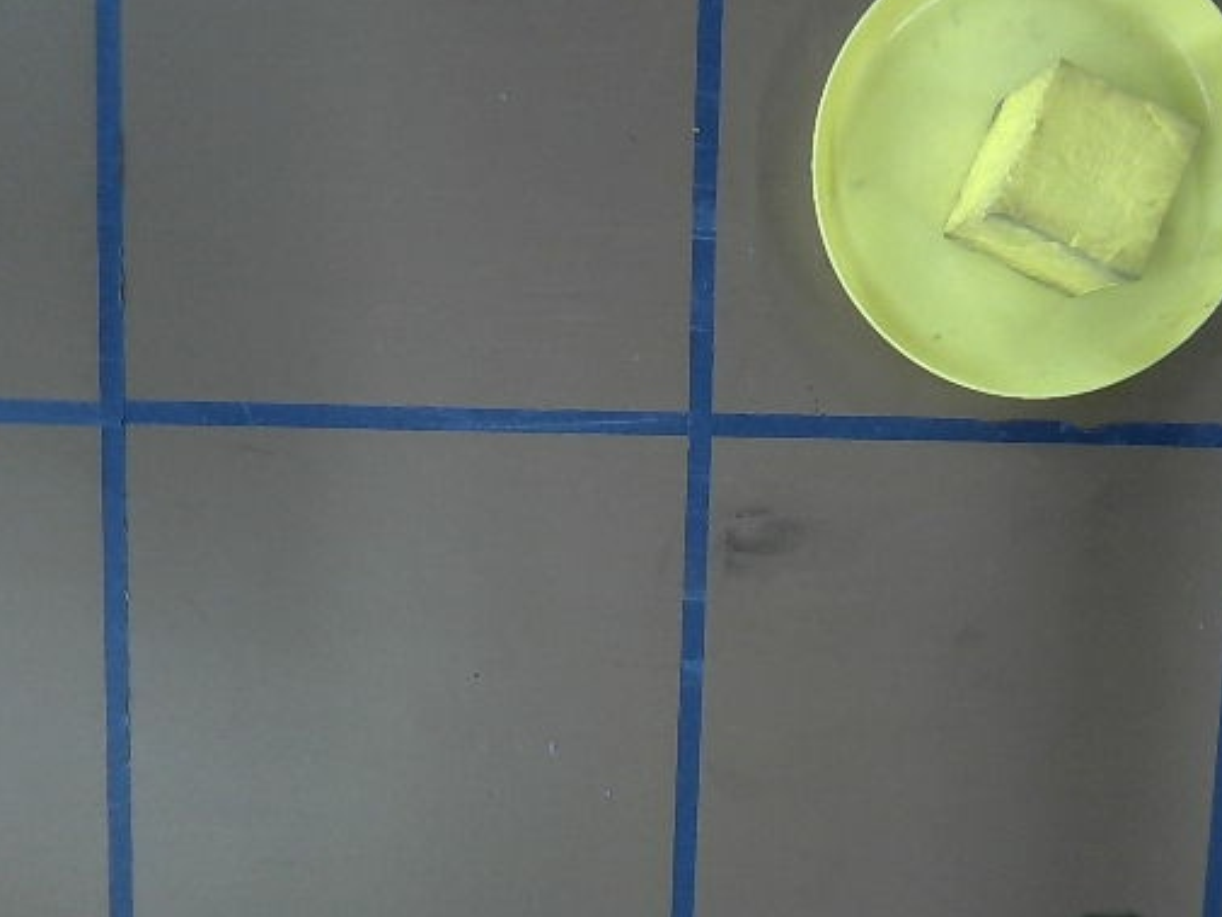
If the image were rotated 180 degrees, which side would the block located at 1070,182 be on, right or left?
left
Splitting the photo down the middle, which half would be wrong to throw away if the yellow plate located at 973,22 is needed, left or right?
right
